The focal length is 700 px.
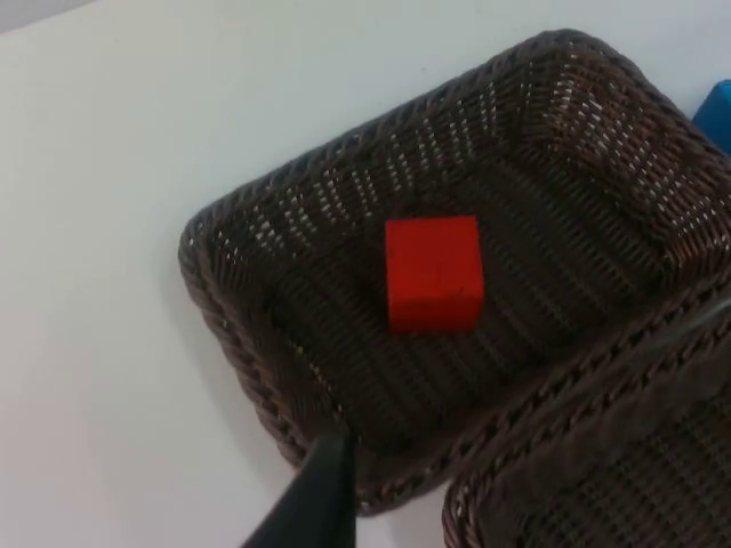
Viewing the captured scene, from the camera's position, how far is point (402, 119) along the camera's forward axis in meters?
0.405

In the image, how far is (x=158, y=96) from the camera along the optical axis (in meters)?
0.501

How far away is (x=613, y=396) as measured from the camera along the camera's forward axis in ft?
1.127

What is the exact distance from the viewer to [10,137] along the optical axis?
0.488 m

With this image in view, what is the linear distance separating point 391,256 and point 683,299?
0.151 metres

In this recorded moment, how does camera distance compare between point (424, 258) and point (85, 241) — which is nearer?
point (424, 258)

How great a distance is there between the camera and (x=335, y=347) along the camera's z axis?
0.404 m

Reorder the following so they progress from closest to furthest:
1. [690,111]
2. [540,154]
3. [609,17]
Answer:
[540,154] → [690,111] → [609,17]

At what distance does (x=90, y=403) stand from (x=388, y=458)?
0.178m

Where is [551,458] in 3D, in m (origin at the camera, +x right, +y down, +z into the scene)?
(0.088, 0.084, 0.342)

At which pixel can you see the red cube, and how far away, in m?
[431,274], 0.364 m

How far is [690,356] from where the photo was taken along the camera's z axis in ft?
1.154

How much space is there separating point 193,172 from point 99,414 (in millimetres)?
169

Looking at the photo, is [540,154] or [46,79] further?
[46,79]

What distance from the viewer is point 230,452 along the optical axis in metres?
0.394

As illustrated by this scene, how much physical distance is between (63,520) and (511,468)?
240 mm

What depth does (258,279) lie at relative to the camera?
414mm

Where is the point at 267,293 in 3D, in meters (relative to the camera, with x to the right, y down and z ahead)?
(-0.061, 0.004, 0.419)
